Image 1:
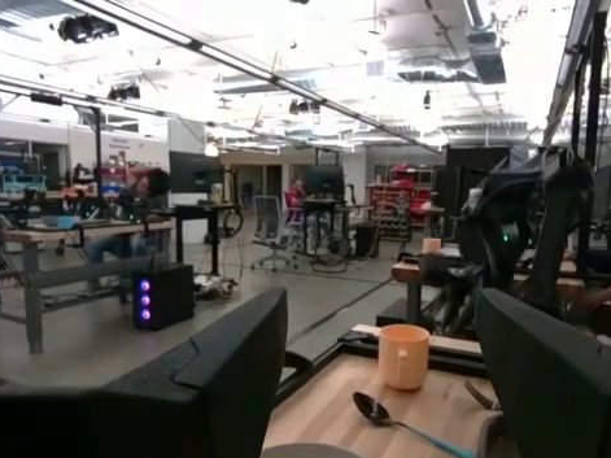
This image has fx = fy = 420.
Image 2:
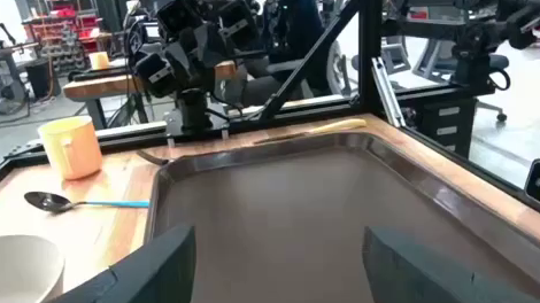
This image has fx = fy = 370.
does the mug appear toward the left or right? left
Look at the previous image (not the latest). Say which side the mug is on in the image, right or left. right
